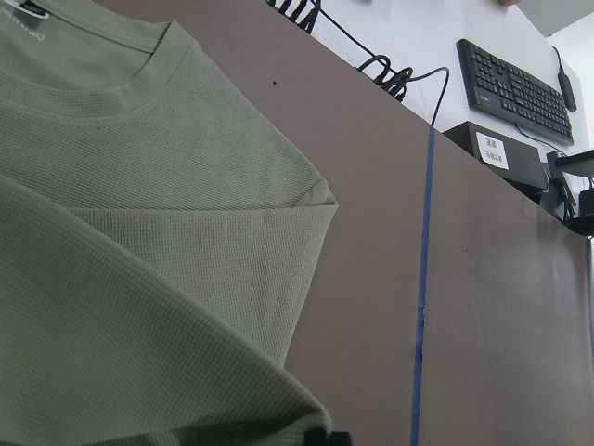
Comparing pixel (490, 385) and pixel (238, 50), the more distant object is pixel (490, 385).
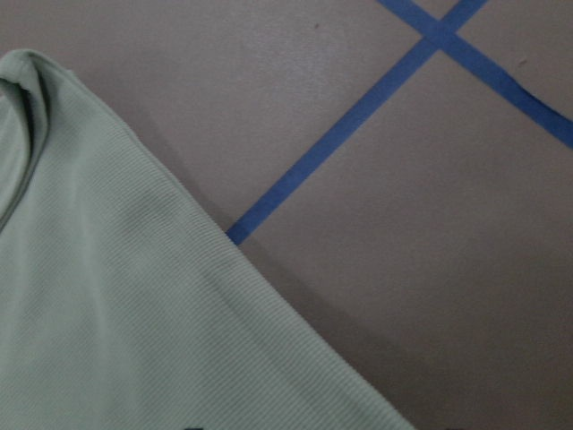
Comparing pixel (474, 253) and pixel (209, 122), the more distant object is pixel (209, 122).
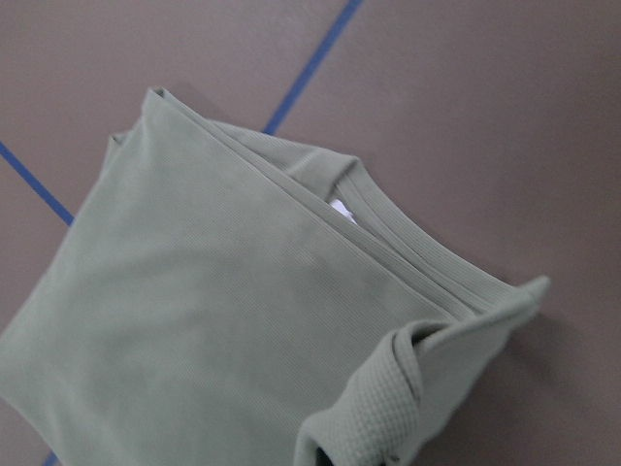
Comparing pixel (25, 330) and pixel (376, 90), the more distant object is pixel (25, 330).
